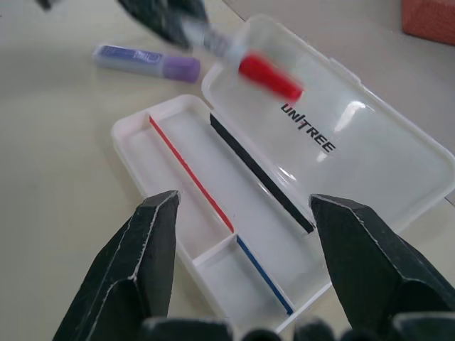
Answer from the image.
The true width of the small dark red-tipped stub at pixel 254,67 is 1.1 cm.
